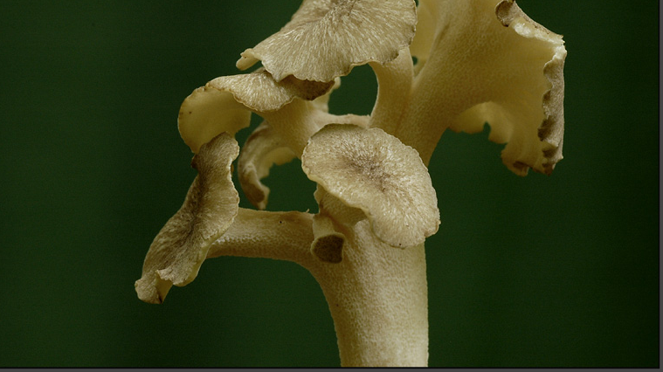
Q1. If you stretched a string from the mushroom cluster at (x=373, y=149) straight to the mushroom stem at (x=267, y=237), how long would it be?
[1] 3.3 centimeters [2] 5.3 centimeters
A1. [1]

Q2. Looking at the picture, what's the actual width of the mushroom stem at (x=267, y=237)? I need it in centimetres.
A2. 1.0 centimeters

